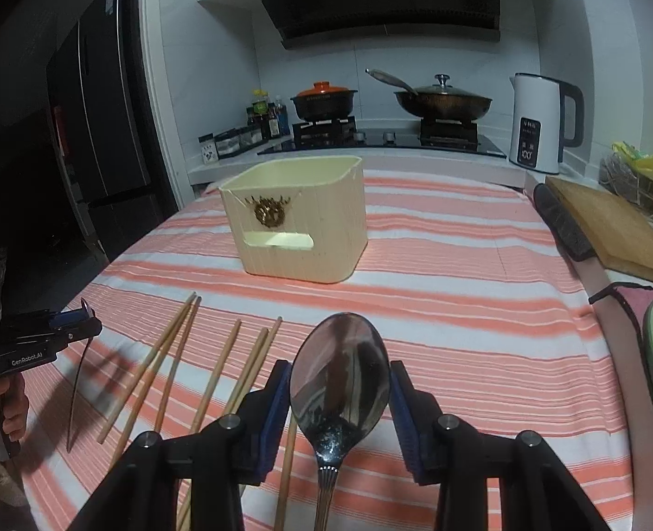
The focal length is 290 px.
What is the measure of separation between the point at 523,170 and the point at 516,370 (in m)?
0.540

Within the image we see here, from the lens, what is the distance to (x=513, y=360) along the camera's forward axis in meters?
0.209

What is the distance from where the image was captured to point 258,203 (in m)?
0.308

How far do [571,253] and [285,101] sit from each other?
4.274ft

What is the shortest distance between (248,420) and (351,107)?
1049mm

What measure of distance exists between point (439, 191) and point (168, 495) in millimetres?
617

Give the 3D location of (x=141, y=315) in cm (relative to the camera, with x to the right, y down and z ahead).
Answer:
(-26.6, 6.5, 34.1)

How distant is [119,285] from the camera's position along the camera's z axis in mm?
427

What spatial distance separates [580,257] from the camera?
254mm

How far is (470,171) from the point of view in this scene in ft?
1.917

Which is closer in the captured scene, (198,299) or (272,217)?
(272,217)

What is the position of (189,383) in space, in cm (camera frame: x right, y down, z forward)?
(-13.6, 11.2, 23.9)

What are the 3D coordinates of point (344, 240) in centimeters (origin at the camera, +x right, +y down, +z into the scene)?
(2.0, -2.9, 32.3)

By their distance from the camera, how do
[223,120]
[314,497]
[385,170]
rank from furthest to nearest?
[223,120]
[385,170]
[314,497]

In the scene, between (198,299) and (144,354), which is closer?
(144,354)

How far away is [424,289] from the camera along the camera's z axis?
30.9 cm

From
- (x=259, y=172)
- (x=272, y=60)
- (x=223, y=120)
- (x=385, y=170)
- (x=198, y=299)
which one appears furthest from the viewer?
(x=272, y=60)

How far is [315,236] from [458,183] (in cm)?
44.2

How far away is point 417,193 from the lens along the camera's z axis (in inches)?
21.57

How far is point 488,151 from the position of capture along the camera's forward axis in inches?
25.76

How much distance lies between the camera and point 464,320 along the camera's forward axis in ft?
0.857

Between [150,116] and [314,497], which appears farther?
[150,116]

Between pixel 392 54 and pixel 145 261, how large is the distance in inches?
45.64
